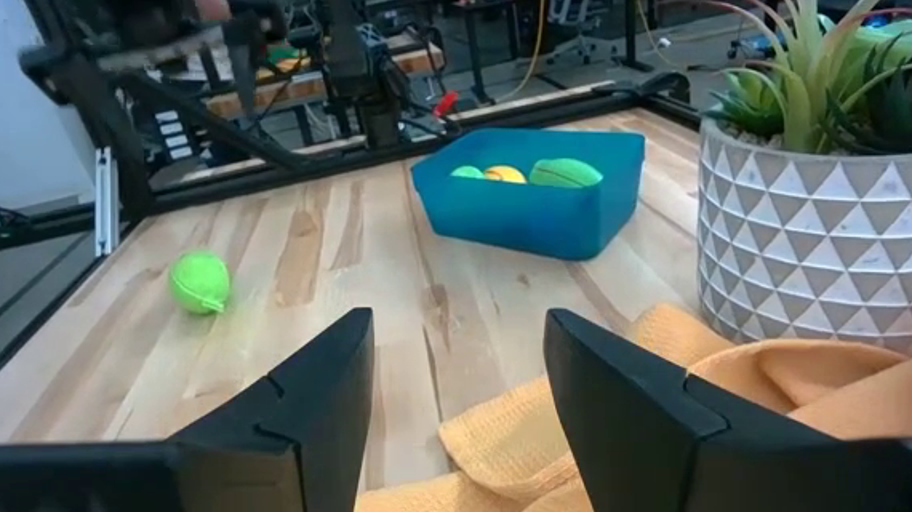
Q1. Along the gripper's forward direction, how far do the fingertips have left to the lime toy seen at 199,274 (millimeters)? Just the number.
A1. 319

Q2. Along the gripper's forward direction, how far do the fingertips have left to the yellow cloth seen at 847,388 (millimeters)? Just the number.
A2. 98

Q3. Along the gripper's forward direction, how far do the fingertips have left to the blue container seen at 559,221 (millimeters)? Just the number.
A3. 289

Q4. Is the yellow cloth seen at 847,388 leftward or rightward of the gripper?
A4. right

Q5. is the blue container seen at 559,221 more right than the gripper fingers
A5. yes

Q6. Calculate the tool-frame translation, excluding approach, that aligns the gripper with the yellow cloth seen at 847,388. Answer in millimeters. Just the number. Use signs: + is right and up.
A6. [180, -87]

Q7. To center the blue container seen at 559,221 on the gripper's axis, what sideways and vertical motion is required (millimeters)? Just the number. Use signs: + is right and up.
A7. [95, -71]

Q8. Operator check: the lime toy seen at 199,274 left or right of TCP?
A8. left

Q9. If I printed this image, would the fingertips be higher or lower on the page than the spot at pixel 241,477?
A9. higher

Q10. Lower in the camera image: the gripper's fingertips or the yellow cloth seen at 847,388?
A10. the yellow cloth seen at 847,388

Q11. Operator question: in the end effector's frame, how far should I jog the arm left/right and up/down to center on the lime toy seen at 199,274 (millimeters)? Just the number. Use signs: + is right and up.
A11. [-207, -130]

